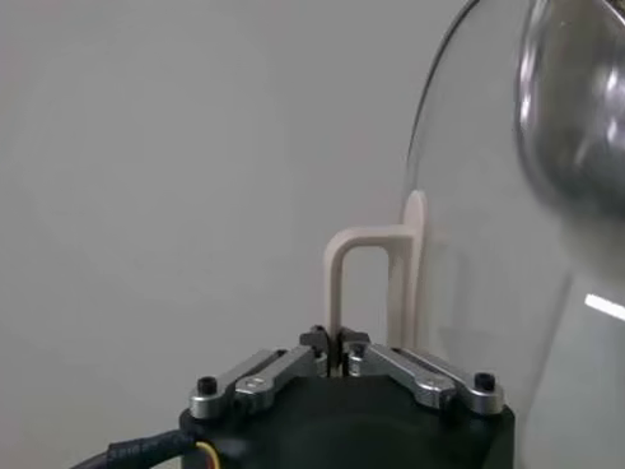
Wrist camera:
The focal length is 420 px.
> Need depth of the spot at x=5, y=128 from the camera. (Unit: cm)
About 60.4 cm
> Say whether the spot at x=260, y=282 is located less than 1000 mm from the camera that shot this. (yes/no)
Yes
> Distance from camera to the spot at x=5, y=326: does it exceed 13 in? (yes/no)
Yes
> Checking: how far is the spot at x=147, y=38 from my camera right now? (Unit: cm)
About 58.1 cm
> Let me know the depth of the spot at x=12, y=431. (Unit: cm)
About 68.5 cm
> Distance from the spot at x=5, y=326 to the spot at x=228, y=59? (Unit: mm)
About 548 mm
